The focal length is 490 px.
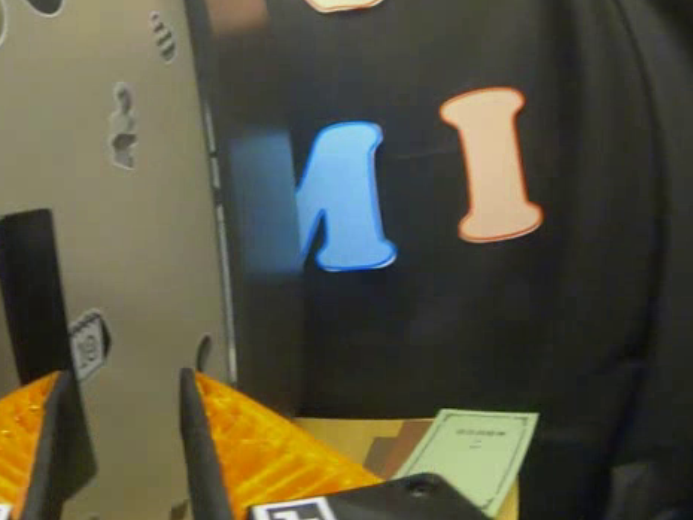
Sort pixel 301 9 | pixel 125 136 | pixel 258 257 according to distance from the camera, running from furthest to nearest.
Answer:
1. pixel 301 9
2. pixel 258 257
3. pixel 125 136

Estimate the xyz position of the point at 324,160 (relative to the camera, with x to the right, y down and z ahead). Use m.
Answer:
(-0.039, -0.211, 0.893)

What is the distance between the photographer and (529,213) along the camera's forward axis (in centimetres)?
87.5

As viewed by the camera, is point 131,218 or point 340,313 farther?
point 340,313

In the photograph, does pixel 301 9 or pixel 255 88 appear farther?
pixel 301 9

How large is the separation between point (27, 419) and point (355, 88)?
0.88m

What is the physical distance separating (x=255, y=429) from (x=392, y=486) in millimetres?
45

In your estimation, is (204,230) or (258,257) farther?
(258,257)

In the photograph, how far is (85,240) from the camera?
0.21 meters

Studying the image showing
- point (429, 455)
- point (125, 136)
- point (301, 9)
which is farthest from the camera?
point (301, 9)

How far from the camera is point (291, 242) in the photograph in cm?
69.1

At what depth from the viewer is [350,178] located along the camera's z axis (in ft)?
2.94

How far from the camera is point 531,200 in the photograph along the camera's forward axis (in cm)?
87.0

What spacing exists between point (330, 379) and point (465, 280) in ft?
1.11

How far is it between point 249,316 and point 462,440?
1.384 feet

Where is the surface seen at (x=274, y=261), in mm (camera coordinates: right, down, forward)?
(-88, 2, 586)

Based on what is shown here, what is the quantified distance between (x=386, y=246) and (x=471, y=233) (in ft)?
0.55

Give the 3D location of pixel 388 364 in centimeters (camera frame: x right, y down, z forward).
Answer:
(9.8, 23.4, 95.1)

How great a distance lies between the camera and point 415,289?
3.029ft

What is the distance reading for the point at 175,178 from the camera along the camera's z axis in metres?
0.33

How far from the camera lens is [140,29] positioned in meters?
0.28

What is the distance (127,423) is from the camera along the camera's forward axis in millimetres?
255

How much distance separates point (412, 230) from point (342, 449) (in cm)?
46.0
